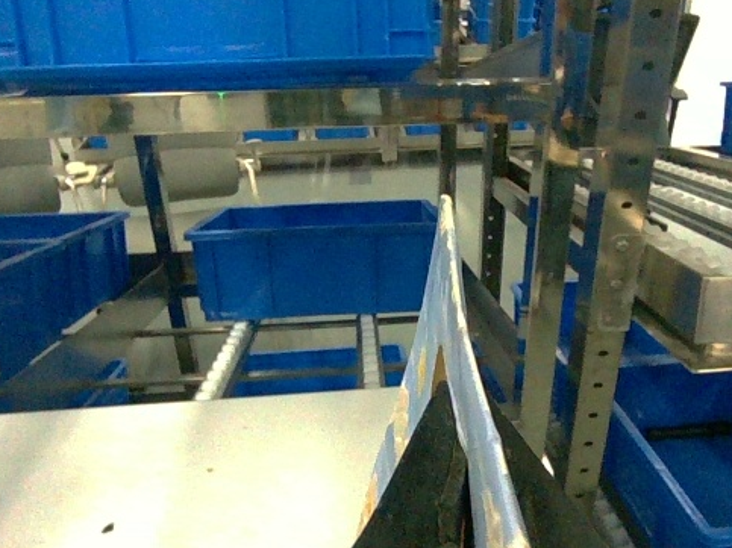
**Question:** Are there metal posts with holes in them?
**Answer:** Yes, there are.

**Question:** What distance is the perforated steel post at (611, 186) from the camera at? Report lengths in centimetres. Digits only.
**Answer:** 64

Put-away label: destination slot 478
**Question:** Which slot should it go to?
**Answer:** Slot 478

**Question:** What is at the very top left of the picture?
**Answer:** It is a blue plastic bin.

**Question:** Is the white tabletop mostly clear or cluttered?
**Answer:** The white tabletop is mostly clear.

